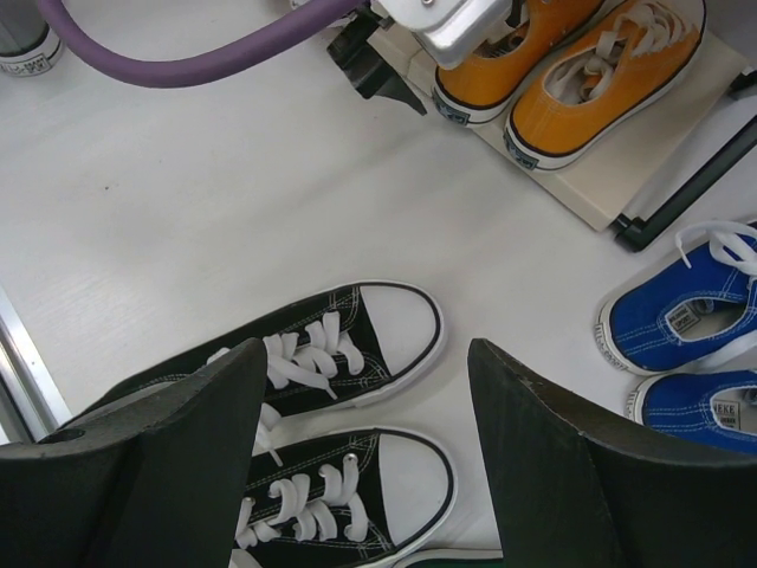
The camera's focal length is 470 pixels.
The distance from the fingertips to the orange shoe at pixel (621,68) is 335 mm.
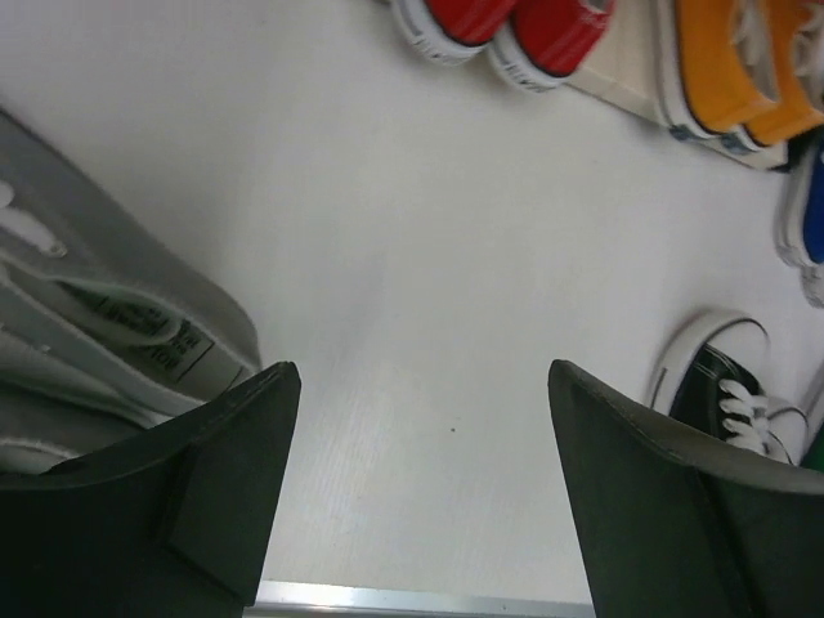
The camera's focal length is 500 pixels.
The distance from the fingertips to the orange shoe at pixel (713,58) is 361 mm.
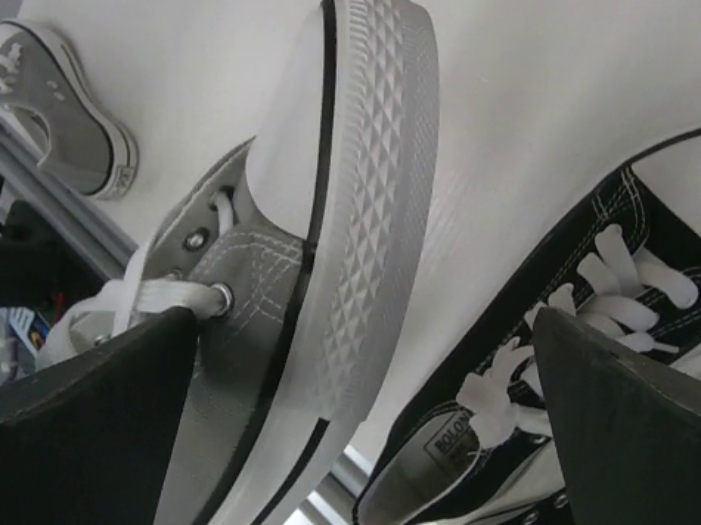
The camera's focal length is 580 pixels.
The distance from the fingertips to the black shoe at pixel (672,251) is 149 mm.
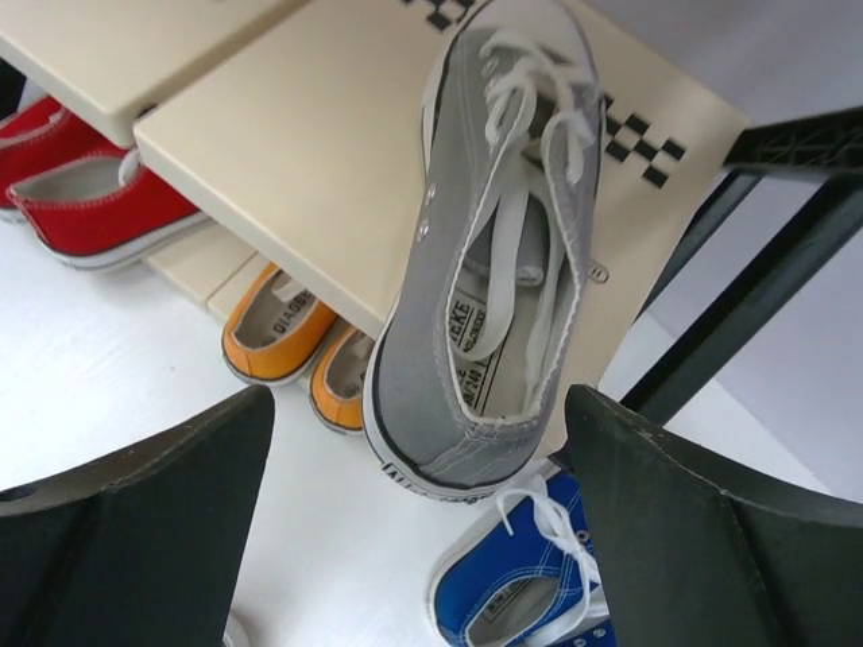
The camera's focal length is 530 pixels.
The distance from the fingertips to the orange shoe at pixel (340,374) is 206 mm.
